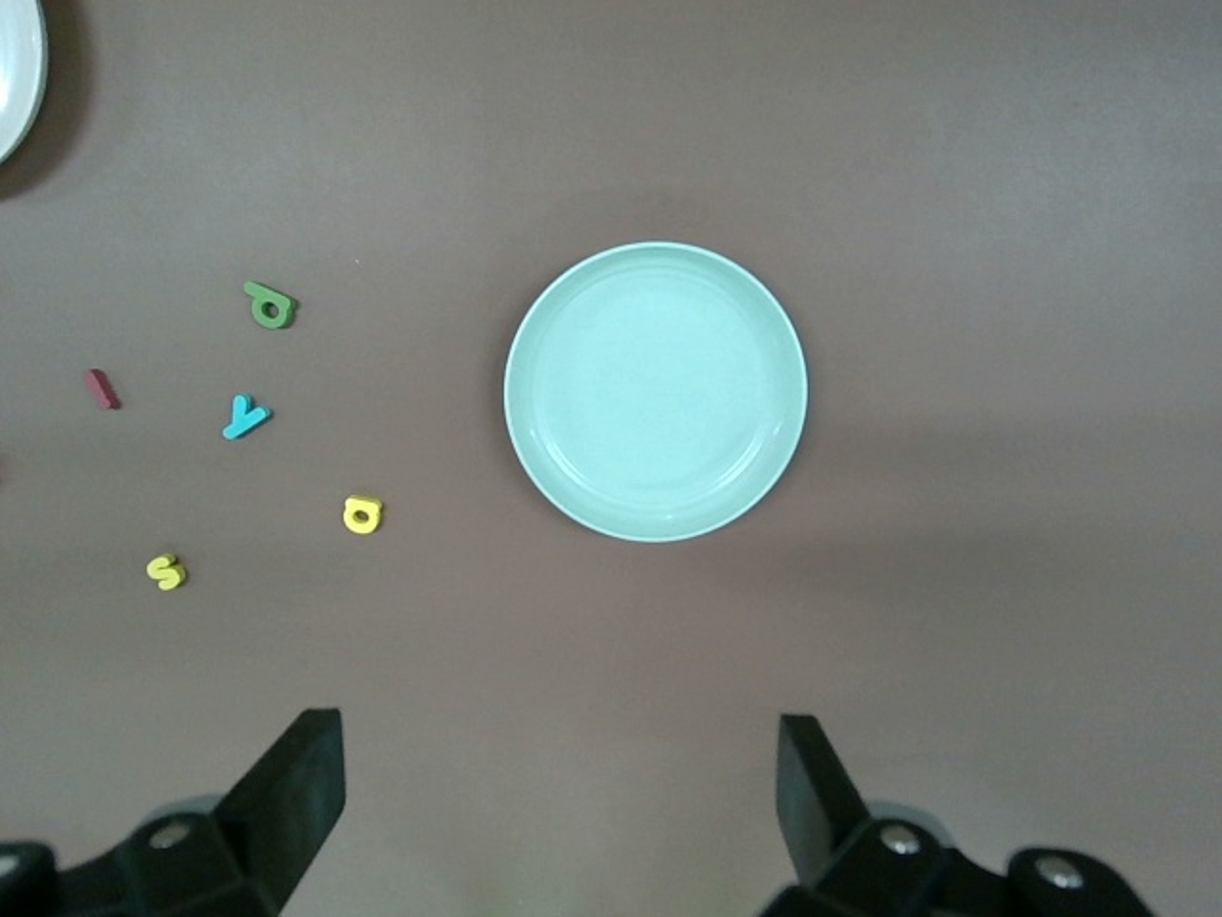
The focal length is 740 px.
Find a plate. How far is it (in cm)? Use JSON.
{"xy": [655, 371], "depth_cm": 50.1}
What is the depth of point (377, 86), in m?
0.462
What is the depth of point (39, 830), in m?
0.599
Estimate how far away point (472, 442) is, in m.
0.518
